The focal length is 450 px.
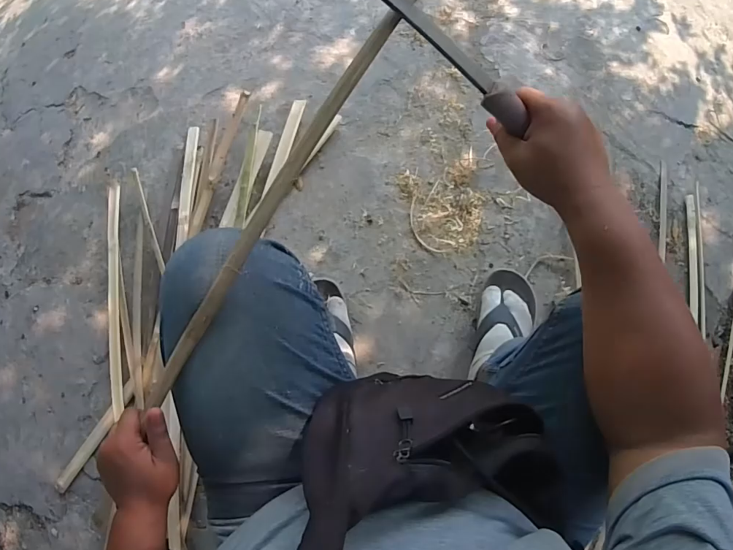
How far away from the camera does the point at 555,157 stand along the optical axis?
13.29 inches

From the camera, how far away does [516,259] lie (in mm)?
815

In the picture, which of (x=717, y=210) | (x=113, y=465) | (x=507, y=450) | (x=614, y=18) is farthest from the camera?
(x=614, y=18)

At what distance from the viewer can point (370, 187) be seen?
2.793ft

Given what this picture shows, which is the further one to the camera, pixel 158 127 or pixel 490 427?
pixel 158 127

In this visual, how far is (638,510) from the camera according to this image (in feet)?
0.801

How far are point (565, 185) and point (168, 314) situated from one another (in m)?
0.374

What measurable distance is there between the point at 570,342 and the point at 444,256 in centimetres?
42.5

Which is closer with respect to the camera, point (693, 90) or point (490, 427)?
point (490, 427)

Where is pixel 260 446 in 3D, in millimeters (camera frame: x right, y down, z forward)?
(-97, 161, 389)

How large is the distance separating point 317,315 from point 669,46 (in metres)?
1.200

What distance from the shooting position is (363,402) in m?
0.374

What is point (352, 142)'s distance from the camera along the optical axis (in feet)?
2.911

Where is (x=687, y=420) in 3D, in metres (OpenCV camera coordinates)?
(0.245, 0.117, 0.267)

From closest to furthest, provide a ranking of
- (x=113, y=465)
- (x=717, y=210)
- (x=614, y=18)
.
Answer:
1. (x=113, y=465)
2. (x=717, y=210)
3. (x=614, y=18)

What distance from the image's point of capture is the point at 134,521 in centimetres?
35.3

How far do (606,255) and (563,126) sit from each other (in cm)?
11.1

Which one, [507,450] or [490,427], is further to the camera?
[490,427]

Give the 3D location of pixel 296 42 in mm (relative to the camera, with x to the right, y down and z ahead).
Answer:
(-165, -544, 944)

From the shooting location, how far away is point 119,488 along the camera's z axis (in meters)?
0.362

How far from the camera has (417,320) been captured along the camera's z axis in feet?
2.595

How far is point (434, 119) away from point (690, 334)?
726mm

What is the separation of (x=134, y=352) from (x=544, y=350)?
676 millimetres
